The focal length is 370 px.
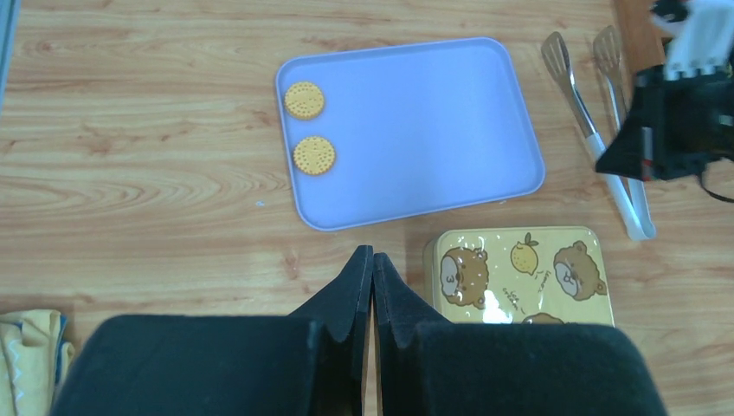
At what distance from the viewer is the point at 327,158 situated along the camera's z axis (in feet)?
1.428

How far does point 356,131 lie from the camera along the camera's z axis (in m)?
0.455

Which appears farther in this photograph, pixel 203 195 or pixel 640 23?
pixel 640 23

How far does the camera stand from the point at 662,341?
443 millimetres

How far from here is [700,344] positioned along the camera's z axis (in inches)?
17.63

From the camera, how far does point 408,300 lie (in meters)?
0.093

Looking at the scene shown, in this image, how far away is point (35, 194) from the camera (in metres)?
0.400

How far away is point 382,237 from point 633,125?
0.275m

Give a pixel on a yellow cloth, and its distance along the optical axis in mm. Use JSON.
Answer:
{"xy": [30, 347], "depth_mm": 330}

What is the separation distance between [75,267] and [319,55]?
0.360m

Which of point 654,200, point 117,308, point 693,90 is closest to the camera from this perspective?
point 693,90

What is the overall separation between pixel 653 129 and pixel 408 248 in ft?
0.844

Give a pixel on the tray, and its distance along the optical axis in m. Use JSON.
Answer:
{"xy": [424, 130], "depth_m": 0.467}

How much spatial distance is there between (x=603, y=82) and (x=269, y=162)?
468 millimetres

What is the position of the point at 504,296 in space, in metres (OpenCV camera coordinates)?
(0.131, 0.085, 0.373)

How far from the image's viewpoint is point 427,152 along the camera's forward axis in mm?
461

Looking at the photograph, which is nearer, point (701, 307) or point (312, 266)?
point (312, 266)

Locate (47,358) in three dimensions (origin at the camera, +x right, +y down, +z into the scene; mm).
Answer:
(-298, 133, 337)

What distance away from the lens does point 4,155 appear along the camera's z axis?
0.405 m
